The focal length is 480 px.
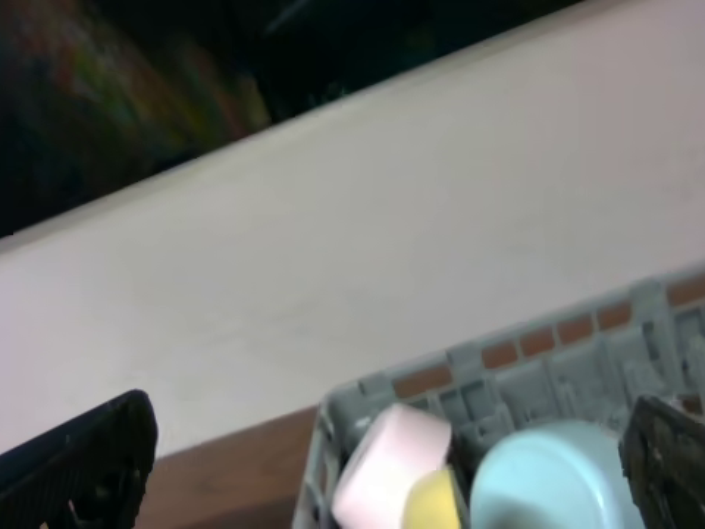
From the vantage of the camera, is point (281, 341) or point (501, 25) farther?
point (281, 341)

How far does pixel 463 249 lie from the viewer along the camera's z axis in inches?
24.73

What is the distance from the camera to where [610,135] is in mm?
580

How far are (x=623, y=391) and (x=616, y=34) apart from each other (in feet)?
1.386

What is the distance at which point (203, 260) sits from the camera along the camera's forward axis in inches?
26.12

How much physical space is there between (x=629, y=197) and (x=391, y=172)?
1.023ft

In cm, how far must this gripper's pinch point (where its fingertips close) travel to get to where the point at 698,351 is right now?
36.9

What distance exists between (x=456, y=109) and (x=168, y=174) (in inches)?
15.18

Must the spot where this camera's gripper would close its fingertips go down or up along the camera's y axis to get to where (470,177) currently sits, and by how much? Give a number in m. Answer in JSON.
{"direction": "up", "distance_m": 0.147}

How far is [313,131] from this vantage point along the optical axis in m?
0.612

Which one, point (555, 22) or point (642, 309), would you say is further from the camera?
point (555, 22)

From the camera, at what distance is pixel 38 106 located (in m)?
0.674

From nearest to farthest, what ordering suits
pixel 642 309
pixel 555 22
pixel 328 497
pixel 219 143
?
pixel 328 497, pixel 642 309, pixel 555 22, pixel 219 143

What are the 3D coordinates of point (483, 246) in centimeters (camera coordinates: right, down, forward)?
(17.6, -2.4, 62.5)

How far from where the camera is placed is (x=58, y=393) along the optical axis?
73.0 cm

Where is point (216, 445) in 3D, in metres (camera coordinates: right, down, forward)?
(-0.193, 0.260, 0.697)

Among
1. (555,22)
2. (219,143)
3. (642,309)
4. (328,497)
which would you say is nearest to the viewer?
(328,497)

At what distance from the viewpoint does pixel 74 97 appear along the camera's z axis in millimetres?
666

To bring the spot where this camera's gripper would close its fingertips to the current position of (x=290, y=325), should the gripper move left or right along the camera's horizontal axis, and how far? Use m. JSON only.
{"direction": "left", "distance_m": 0.092}

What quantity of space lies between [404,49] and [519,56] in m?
0.144

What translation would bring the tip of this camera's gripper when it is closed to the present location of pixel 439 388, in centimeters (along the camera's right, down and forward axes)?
(8.5, 9.4, 39.3)

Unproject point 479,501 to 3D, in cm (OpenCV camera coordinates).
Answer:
(8.0, 14.9, 29.4)

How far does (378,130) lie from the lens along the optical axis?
1.981ft

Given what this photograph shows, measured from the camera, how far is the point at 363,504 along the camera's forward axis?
1.128 feet

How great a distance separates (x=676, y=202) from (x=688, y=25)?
21.3cm

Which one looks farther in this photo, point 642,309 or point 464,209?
point 464,209

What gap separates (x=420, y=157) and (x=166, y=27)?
1.228 ft
